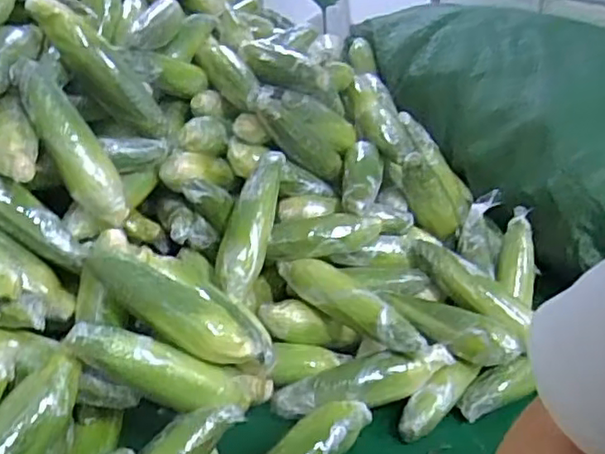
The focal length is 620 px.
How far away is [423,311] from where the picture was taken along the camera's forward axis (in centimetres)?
90.2

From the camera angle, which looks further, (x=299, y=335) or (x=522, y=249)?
(x=522, y=249)

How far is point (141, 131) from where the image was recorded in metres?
0.909

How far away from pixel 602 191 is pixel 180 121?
743mm

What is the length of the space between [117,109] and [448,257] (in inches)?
21.33

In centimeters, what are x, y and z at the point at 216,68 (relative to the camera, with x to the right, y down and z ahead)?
(-15.0, -27.7, 107.5)

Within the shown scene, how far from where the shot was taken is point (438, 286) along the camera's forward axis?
3.191ft

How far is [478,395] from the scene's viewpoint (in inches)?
35.05

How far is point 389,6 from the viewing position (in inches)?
88.79

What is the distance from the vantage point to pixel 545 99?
1.283m

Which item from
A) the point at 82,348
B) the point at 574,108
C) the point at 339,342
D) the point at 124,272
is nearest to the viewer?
the point at 82,348

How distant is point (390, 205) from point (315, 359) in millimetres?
301

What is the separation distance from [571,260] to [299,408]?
2.056ft

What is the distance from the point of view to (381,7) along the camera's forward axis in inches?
87.31

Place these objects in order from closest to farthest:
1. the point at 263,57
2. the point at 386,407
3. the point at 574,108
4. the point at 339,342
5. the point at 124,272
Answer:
the point at 124,272 < the point at 386,407 < the point at 339,342 < the point at 263,57 < the point at 574,108

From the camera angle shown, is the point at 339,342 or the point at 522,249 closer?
the point at 339,342

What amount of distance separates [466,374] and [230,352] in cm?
37.8

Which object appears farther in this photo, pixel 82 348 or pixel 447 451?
pixel 447 451

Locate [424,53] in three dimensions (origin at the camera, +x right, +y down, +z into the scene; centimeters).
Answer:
(30.0, -43.1, 157.5)

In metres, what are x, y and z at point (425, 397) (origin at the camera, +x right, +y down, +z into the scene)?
(0.164, 0.228, 0.848)

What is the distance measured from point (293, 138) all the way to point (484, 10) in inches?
32.43

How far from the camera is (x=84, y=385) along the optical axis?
669mm

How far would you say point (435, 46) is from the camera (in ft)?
5.094
